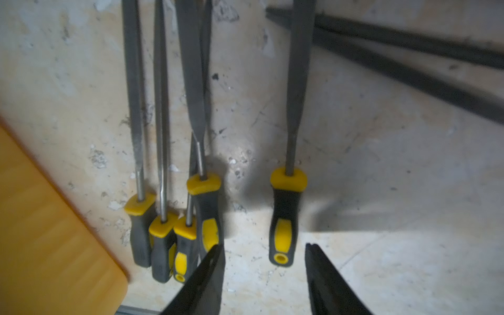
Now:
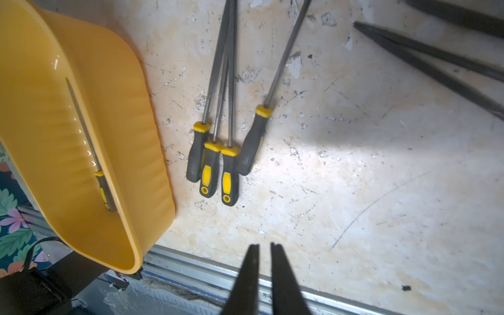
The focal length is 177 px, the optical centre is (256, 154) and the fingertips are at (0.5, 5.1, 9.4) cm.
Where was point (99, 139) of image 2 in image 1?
out of view
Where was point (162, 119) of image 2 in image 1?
[62, 183]
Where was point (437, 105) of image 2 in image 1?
[427, 125]
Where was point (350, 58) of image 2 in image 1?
[277, 70]
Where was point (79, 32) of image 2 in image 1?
out of view
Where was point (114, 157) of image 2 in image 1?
out of view
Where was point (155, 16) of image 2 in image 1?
out of view
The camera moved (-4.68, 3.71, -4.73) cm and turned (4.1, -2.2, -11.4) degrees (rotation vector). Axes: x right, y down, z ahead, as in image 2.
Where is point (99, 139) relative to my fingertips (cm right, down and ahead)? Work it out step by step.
In image 1: out of view, so can't triangulate
Depth ~ 13.3 cm
Right of the camera = (x - centre x) * depth / focal length = (99 - 256) * 13.3 / 177 = -11.8 cm
Down from the camera = (y - centre y) * depth / focal length = (139 - 154) * 13.3 / 177 = -1.1 cm
Offset = (right, down, depth) - fingertips = (-11.8, -1.1, 13.3) - (0.5, 5.1, 9.4) = (-12.3, -6.2, 3.9) cm
Between the fingers? no
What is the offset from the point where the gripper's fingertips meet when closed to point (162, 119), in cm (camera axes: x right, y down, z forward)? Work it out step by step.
In image 1: (62, 183)
Lens distortion: small
Without the rotation = (62, 183) rotated by (-4.1, 2.2, 11.4) degrees = (72, 157)
Disparity in x = 72 - 162 = -90 px
Pixels from centre = 72 - 256 = -184 px
Depth = (focal length * move right - pixels from centre * move ahead) / disparity = (177 * (-4.68) - (-184) * (-4.73)) / (-90) = (-828.36 - 870.32) / (-90) = -1698.68 / (-90) = 18.9 cm
Right of the camera ~ -10.1 cm
Down from the camera ~ -3.6 cm
Offset = (right, down, depth) - fingertips = (-10.1, -3.6, 18.9) - (0.5, 5.1, 9.4) = (-10.6, -8.7, 9.5) cm
Between the fingers? no
